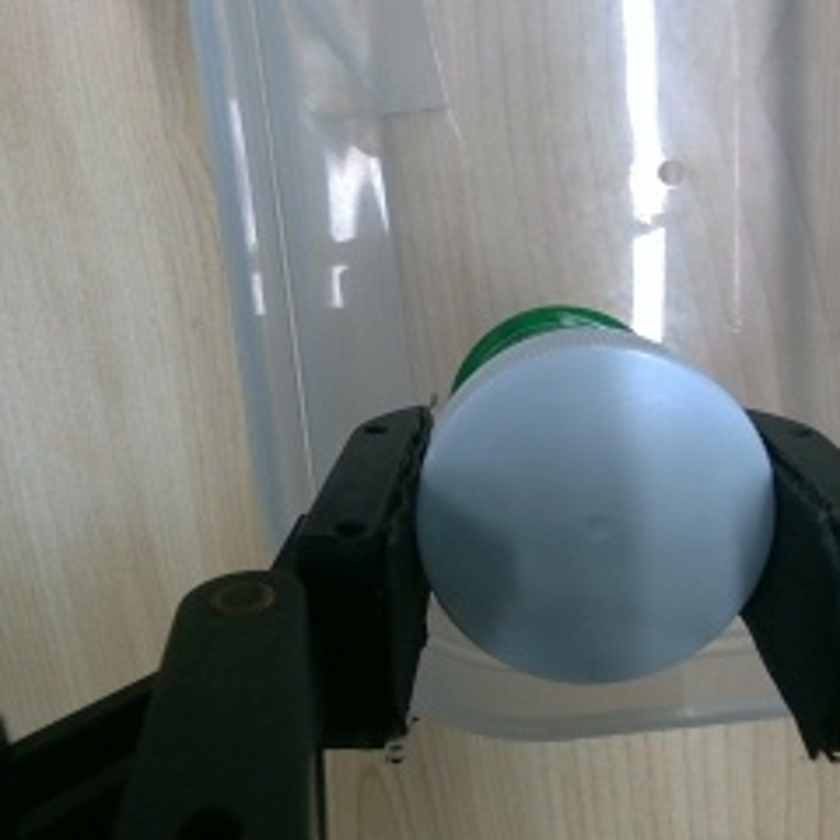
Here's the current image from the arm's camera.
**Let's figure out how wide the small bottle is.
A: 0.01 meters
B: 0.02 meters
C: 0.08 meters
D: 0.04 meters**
D

